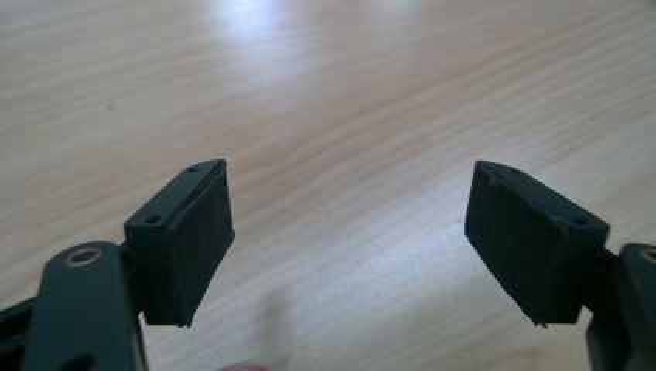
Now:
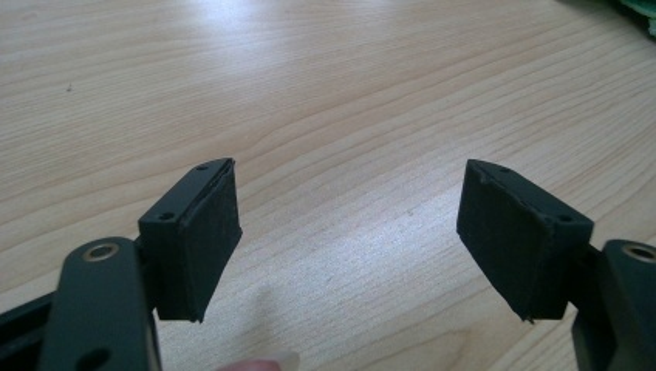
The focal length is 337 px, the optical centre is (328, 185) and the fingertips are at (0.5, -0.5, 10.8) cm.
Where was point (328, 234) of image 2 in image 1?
[372, 245]
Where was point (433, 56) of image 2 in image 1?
[473, 52]
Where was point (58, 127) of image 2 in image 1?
[101, 145]
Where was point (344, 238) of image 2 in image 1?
[390, 250]
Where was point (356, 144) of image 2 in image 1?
[397, 149]
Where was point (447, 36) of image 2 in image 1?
[486, 30]
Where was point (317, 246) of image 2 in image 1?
[362, 258]
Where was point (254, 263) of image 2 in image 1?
[292, 277]
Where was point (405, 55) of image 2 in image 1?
[442, 53]
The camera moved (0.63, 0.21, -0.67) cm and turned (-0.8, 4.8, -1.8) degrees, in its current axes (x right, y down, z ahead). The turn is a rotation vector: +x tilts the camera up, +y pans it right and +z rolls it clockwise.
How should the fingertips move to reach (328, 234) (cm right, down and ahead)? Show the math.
Match in image 1: (372, 245)
Lens distortion: small
With the camera's turn undone = (372, 245) rotated by (0.8, -4.8, 1.8) degrees = (342, 241)
Shift in x = 342 - 328 = 14 px
Pixels from centre = 342 - 328 = 14 px
Depth = (focal length * move right - pixels from centre * move ahead) / shift = (337 * 0.63 - 14 * (-0.67)) / 14 = (212.31 - (-9.38)) / 14 = 221.69 / 14 = 15.8 cm
Right of the camera = (x - centre x) * depth / focal length = (328 - 328) * 15.8 / 337 = 0.0 cm
Down from the camera = (y - centre y) * depth / focal length = (234 - 185) * 15.8 / 337 = 2.3 cm
From the fingertips = (right, down, depth) - fingertips = (0.0, 2.3, 15.8) - (0.5, -0.5, 10.8) = (-0.5, 2.8, 5.0) cm
Between the fingers? no
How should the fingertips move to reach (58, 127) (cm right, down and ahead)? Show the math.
Match in image 1: (101, 145)
Lens distortion: small
With the camera's turn undone = (101, 145) rotated by (0.8, -4.8, 1.8) degrees = (58, 129)
Shift in y = 129 - 127 = 2 px, too small to triangulate
Depth by eye: about 17.6 cm
Right of the camera: about -14.3 cm
Down from the camera: about -3.1 cm
From the fingertips = (right, down, depth) - fingertips = (-14.3, -3.1, 17.6) - (0.5, -0.5, 10.8) = (-14.8, -2.6, 6.8) cm
Between the fingers? no
